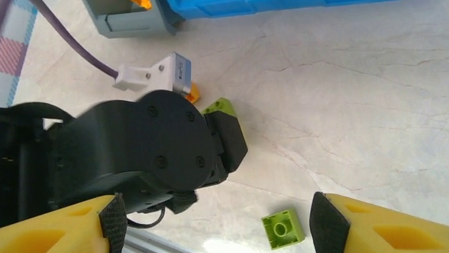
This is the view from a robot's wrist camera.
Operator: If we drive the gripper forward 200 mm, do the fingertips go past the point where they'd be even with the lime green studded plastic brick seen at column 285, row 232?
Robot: yep
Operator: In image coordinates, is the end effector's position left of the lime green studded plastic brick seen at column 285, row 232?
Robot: yep
